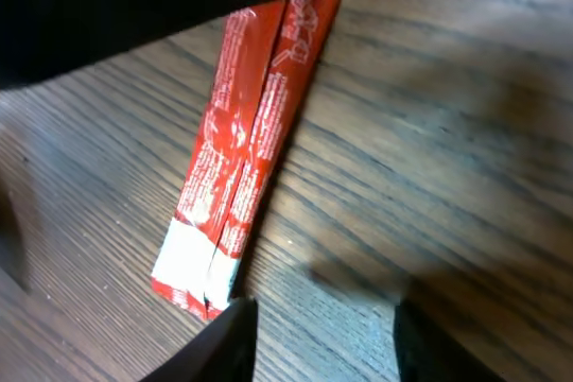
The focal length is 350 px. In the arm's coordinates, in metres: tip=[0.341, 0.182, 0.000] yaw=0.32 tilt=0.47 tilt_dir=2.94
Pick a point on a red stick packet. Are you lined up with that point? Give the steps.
Red stick packet: at (276, 31)
Going straight down, the gripper lands at: (343, 297)
Offset right in the image ≈ -0.019 m
Offset up in the image ≈ 0.077 m
Image right, in the arm's axes = (cos(yaw), sin(yaw)) = (cos(0.32), sin(0.32)) = (0.949, 0.315)
Image up, in the arm's axes = (-sin(yaw), cos(yaw)) = (-0.315, 0.949)
Move = offset right · image right + offset up · image up = -0.019 · (0.949, 0.315) + 0.077 · (-0.315, 0.949) = (-0.042, 0.067) m
Target = tip + move = (0.341, 0.182) + (-0.042, 0.067) = (0.299, 0.249) m
Distance to move = √((-0.042)² + 0.067²) = 0.079 m
Lined up (within 0.02 m)? 0.079 ≥ 0.02, so no
